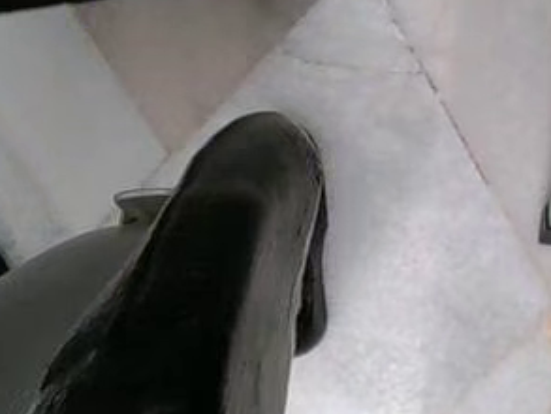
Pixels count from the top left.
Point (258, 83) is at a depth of twenty-five inches.
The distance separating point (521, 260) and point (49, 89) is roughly sixteen inches.
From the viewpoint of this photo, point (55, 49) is twenty-five inches away.
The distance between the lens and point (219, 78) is twenty-five inches.
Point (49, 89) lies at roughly twenty-five inches from the camera.
